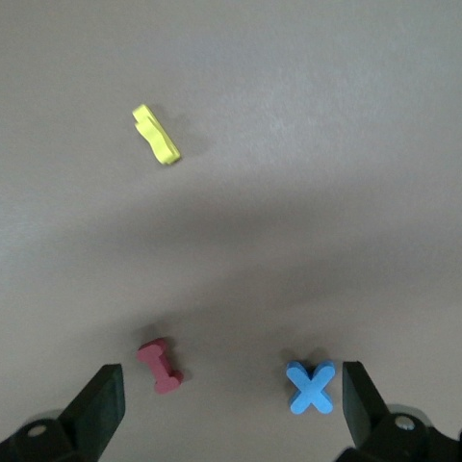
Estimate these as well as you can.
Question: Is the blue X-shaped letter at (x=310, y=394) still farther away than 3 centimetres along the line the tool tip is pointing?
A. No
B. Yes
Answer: B.

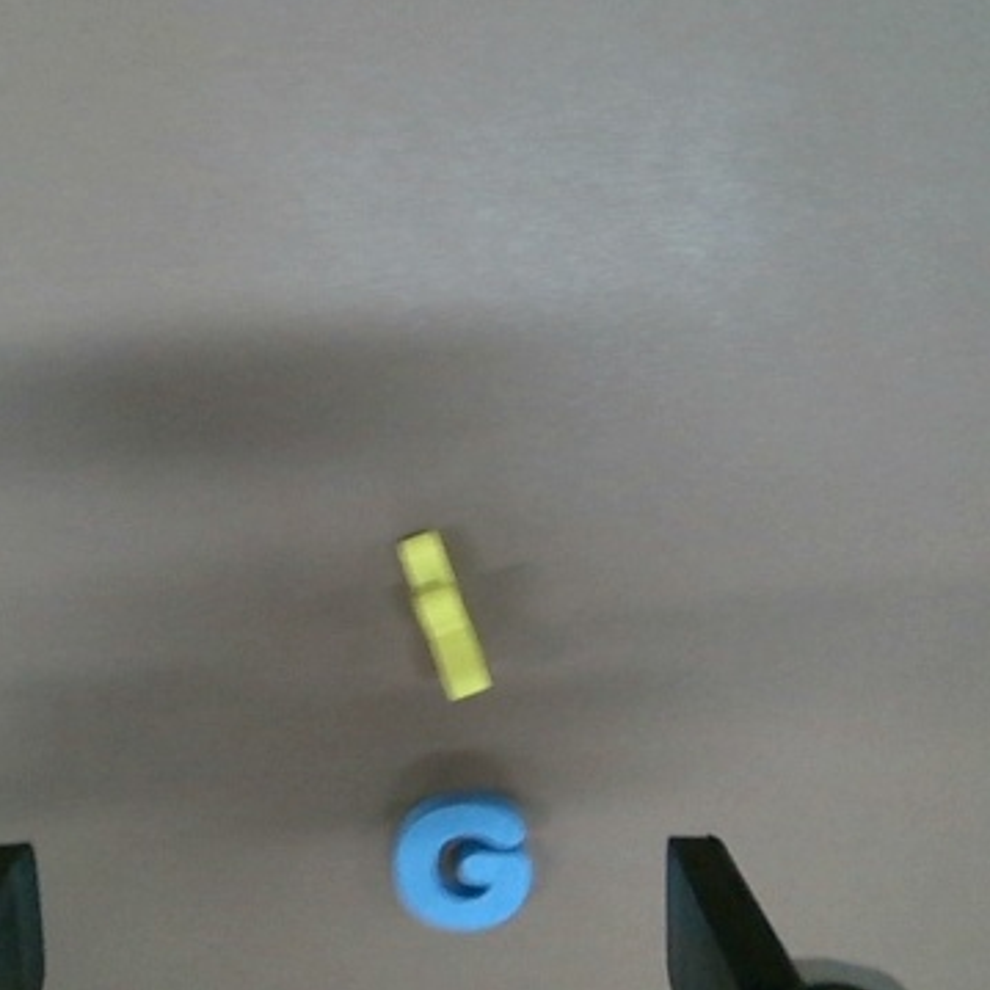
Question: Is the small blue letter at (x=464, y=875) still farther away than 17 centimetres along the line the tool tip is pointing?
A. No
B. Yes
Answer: A.

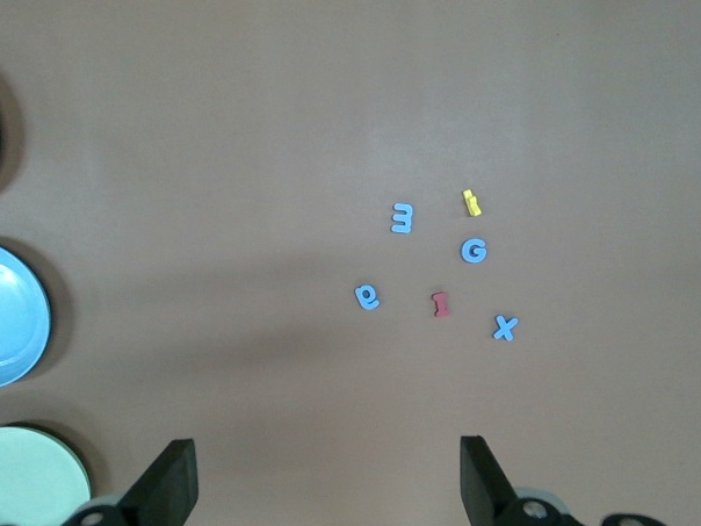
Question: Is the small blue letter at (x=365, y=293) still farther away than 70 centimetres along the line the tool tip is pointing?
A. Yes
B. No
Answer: B.

